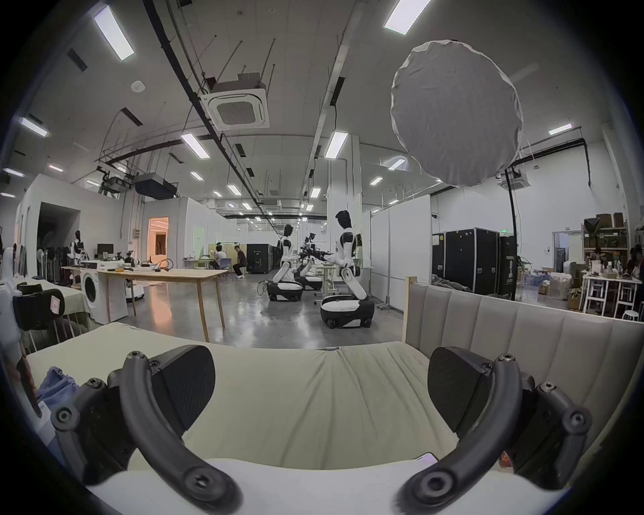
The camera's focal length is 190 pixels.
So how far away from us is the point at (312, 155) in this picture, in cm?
approx. 561.6 centimeters
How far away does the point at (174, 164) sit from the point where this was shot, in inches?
approx. 235.1 inches
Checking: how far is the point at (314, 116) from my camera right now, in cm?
approx. 472.8 centimeters
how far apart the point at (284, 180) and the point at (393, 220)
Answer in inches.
approx. 264.7 inches
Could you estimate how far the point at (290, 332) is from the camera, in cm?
approx. 226.4 centimeters
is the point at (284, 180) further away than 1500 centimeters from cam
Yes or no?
no
